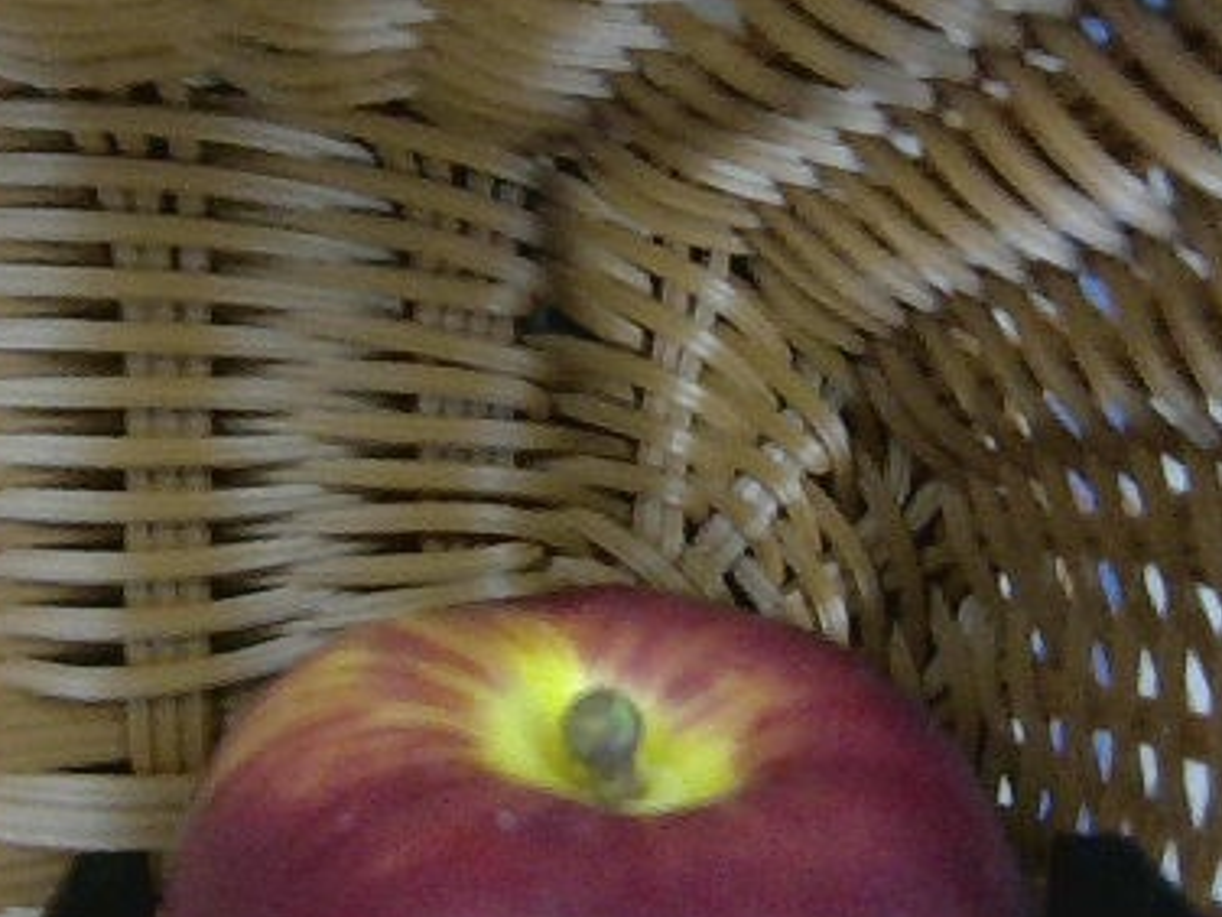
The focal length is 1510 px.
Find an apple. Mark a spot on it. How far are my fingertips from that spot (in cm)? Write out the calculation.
Where the fingertips would meet: at (592, 879), depth ~ 16.0 cm
Apple: at (573, 853), depth ~ 11.7 cm
Forward = object depth - fingertip depth = 11.7 - 16.0 = -4.3 cm
Right of the fingertips ~ -0.5 cm
Down from the fingertips ~ -1.8 cm
Total distance = sqrt(forward**2 + right**2 + down**2) = sqrt((-4.3)**2 + (-0.5)**2 + (-1.8)**2) = 4.7 cm
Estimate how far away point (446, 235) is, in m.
0.156
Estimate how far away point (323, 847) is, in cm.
12.1
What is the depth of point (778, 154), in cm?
14.3
